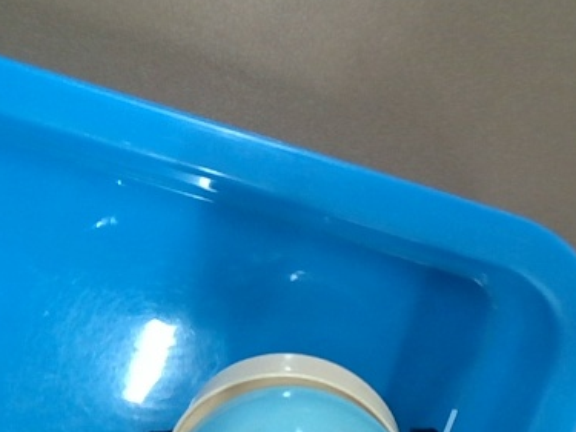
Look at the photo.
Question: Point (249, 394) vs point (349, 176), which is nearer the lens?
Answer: point (249, 394)

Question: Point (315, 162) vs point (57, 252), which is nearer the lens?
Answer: point (315, 162)

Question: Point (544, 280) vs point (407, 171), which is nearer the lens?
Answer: point (544, 280)

